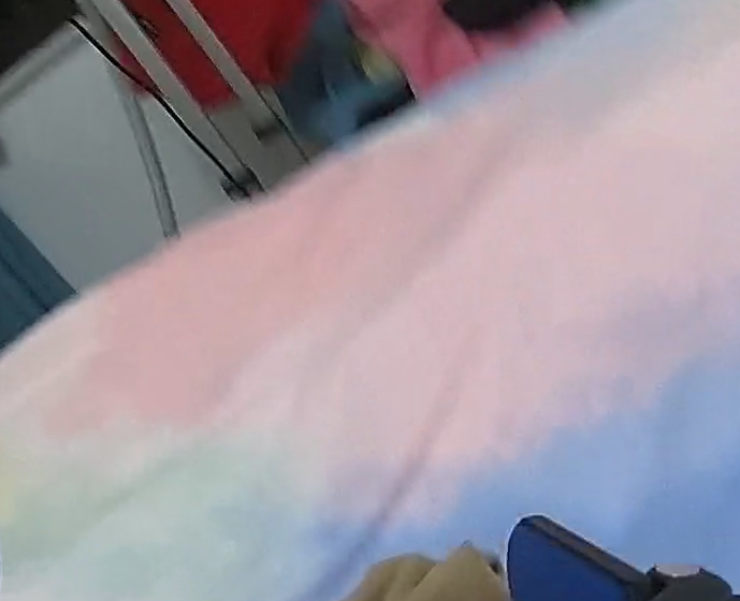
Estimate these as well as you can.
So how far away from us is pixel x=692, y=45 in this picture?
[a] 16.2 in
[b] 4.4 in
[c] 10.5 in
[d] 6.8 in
a
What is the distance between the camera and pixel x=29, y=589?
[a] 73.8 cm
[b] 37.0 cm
b
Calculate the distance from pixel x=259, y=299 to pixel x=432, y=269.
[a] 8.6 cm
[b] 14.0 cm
b
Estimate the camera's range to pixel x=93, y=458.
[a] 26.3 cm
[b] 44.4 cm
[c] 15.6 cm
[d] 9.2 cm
b
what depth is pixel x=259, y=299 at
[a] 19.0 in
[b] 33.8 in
a
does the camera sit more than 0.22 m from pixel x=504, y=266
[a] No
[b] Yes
b
